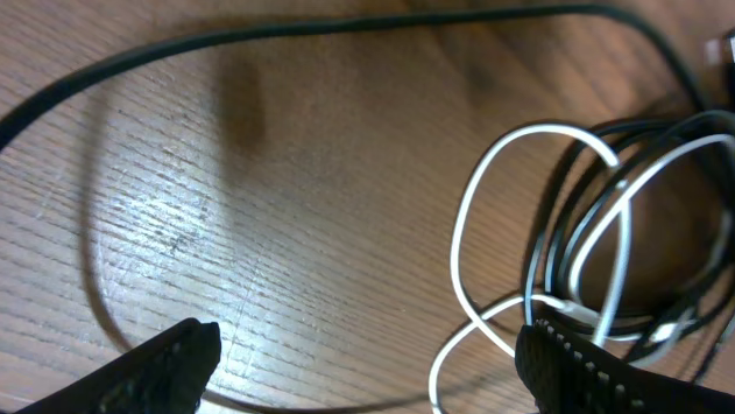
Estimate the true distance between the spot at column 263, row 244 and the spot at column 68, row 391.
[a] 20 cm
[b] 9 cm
[b]
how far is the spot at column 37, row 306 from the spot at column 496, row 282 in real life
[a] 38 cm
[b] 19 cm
[b]
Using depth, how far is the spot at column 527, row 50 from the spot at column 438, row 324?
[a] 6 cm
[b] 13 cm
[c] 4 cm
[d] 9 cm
[b]
